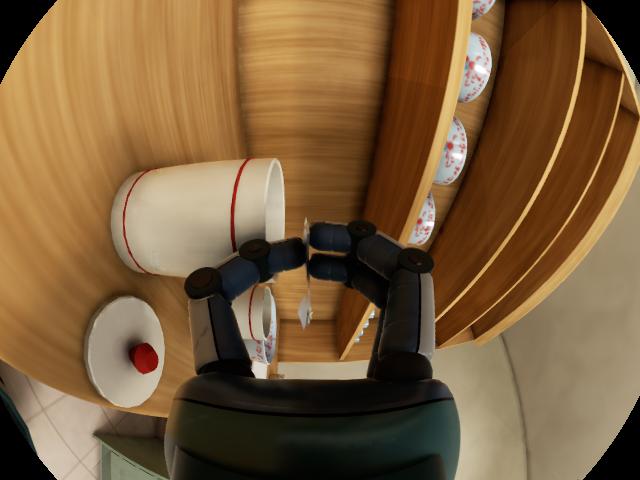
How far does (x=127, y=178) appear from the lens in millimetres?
116

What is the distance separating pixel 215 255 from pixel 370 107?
414mm

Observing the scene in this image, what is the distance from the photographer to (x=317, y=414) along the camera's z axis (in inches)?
1.13

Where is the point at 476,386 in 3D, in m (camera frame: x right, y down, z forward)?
(1.174, 1.099, 1.033)

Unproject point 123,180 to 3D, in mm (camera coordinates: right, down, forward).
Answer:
(-151, -46, 111)

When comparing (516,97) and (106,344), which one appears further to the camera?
(516,97)

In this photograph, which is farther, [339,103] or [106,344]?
[339,103]

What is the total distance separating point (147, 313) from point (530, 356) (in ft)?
6.984

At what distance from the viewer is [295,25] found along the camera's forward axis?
247mm

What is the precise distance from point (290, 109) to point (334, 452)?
1.521 feet

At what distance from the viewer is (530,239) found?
0.443 metres

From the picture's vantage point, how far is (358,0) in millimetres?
206

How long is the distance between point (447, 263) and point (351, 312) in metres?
0.349

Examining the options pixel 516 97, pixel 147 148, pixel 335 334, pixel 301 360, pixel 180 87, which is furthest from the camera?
pixel 335 334

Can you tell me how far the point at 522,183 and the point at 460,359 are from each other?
1540 mm

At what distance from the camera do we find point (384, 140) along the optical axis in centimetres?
38.1

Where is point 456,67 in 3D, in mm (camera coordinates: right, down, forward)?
(148, -187, 145)

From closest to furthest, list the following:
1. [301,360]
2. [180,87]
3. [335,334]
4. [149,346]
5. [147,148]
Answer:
1. [149,346]
2. [147,148]
3. [180,87]
4. [301,360]
5. [335,334]

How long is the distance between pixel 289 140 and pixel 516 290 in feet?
3.681

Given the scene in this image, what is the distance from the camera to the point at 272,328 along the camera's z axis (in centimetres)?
42.5

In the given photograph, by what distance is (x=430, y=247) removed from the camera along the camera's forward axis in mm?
671

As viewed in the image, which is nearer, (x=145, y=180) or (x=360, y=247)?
(x=360, y=247)

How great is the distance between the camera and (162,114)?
142mm
